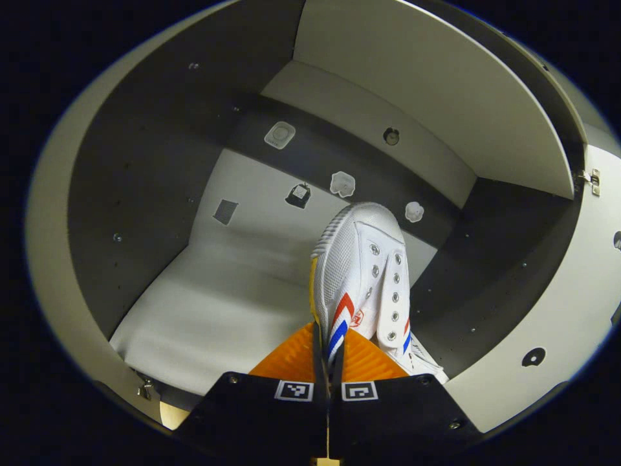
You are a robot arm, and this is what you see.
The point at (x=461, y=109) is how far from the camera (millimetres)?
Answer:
About 222 mm from the camera.
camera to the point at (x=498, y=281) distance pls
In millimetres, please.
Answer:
Estimated at 243 mm.
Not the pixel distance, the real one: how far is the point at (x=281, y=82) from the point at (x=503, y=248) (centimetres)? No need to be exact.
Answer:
Around 56 cm, point to point.
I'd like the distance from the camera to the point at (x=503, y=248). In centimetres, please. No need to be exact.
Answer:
Depth: 25 cm.
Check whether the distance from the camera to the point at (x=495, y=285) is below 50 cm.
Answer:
yes
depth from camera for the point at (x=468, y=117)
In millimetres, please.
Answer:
Maybe 230 mm.
